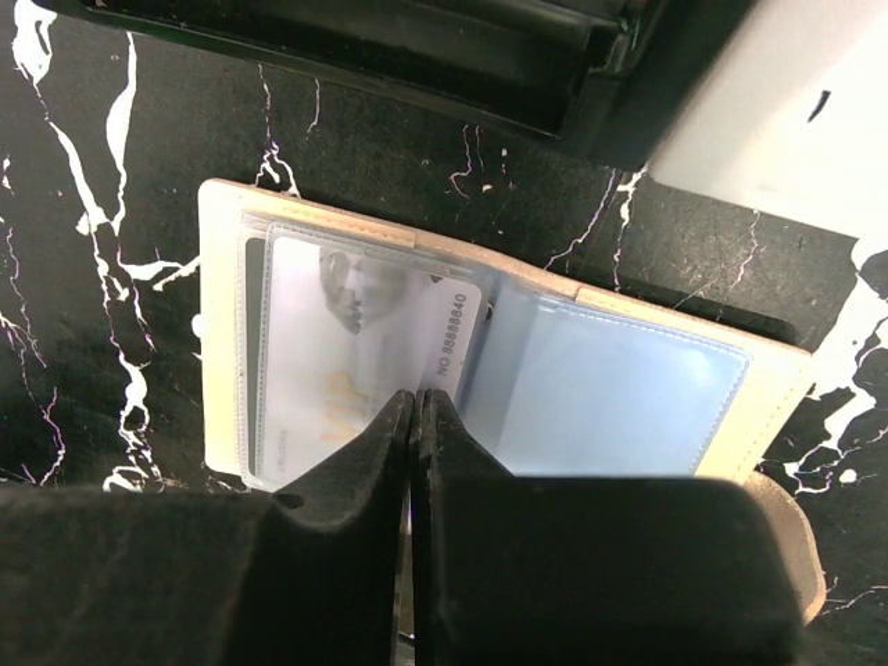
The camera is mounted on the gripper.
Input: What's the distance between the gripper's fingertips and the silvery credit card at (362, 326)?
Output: About 0.024 meters.
